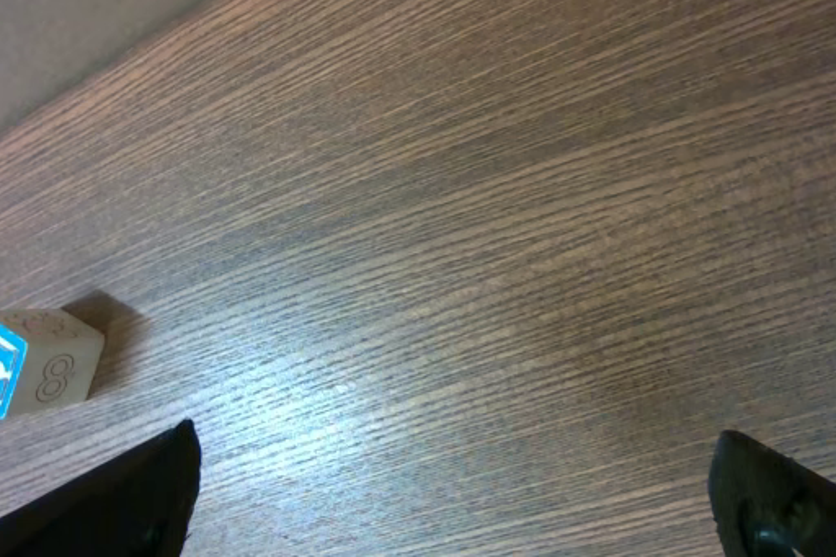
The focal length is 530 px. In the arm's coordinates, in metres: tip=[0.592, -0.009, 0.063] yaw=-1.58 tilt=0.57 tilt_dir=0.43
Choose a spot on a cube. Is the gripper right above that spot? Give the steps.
Cube: pixel (30, 355)
Going straight down, the gripper lands at: (515, 394)
Gap right in the picture ≈ -0.160 m
Gap up in the picture ≈ 0.009 m
Picture right, in the arm's axes = (cos(yaw), sin(yaw)) = (cos(-1.58), sin(-1.58)) = (-0.009, -1.000)
Picture up, in the arm's axes = (-sin(yaw), cos(yaw)) = (1.000, -0.009)
Move = gap right × picture right + gap up × picture up = -0.160 × (-0.009, -1.000) + 0.009 × (1.000, -0.009) = (0.010, 0.160) m
New position = tip + move = (0.592, -0.009) + (0.010, 0.160) = (0.602, 0.151) m
Length of the move = √(0.010² + 0.160²) = 0.160 m
Lined up (within 0.02 m)? 0.160 ≥ 0.02, so no
